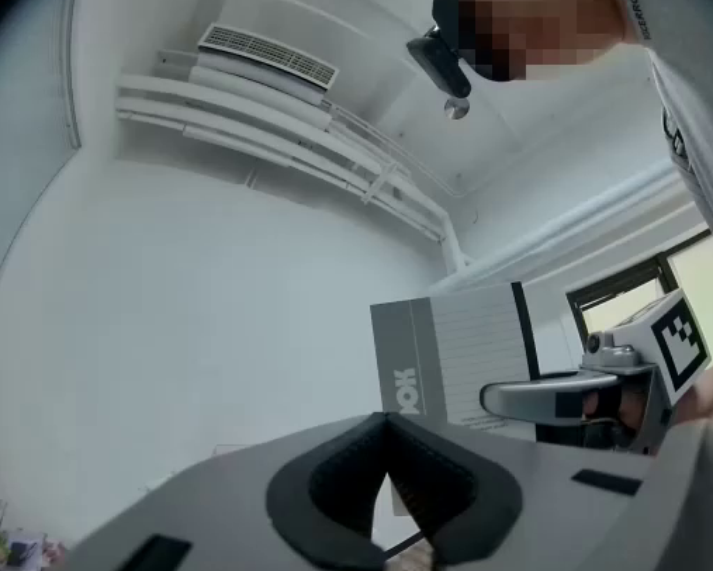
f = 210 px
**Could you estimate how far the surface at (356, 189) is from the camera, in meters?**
1.561m

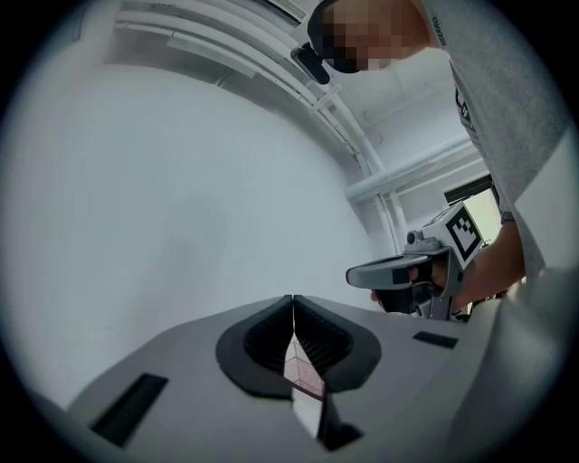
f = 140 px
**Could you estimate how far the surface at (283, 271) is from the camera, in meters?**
0.624m

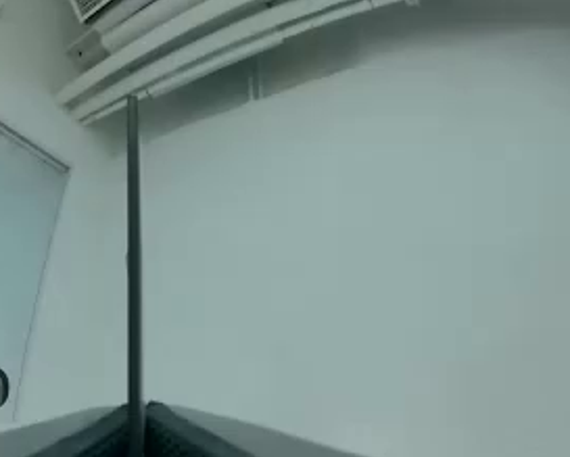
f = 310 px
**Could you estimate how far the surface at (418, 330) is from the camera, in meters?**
1.032m

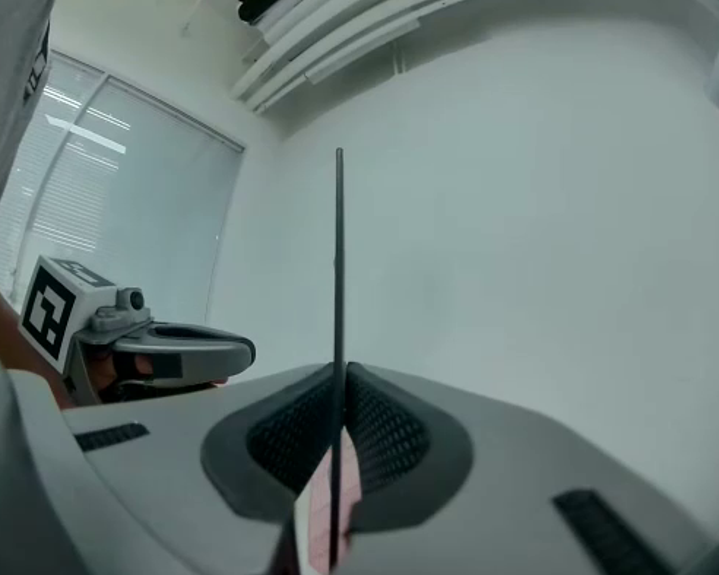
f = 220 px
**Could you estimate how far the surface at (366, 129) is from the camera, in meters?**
0.942m

